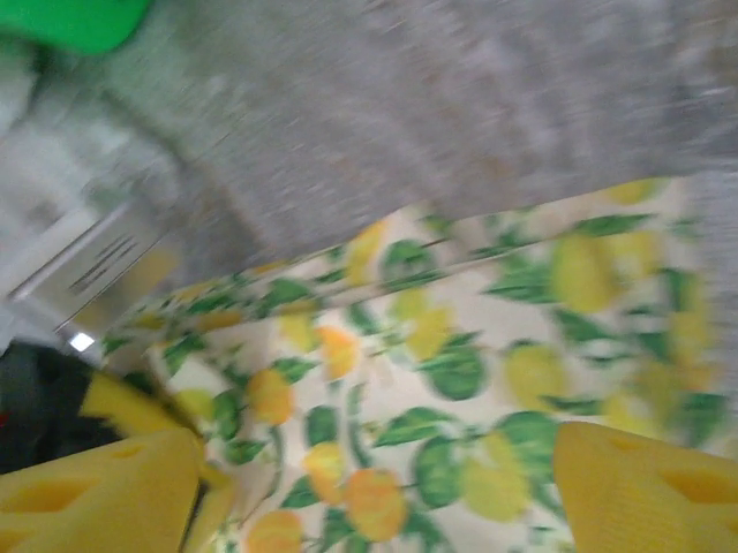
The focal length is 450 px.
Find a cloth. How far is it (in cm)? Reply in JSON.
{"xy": [383, 383], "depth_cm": 15.5}
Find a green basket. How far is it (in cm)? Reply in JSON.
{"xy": [83, 25], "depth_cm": 23.3}
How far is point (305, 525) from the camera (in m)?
0.165
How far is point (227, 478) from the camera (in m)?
0.177
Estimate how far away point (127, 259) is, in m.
0.137
